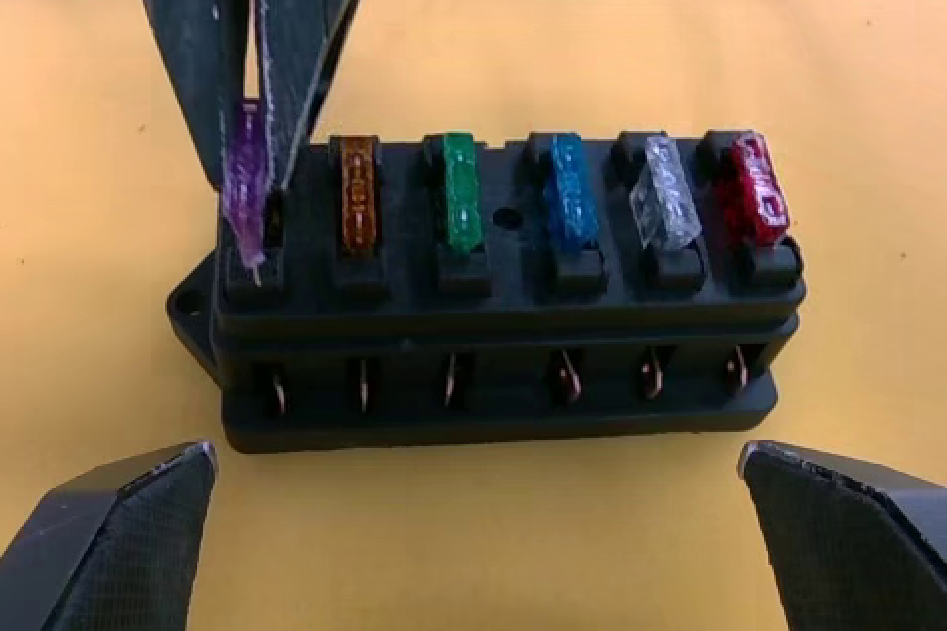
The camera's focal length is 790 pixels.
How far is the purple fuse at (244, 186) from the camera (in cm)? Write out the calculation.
Real span ≈ 2.0 cm
Edges: (242, 259), (247, 100)
Span in pixels = √((247 - 242)² + (259 - 100)²) = 159 px
Depth = focal length × real span / span in pixels = 790 × 2.0 / 159 = 9.9 cm
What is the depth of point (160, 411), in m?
0.136
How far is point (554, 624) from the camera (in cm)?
11.9
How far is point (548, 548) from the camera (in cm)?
12.6
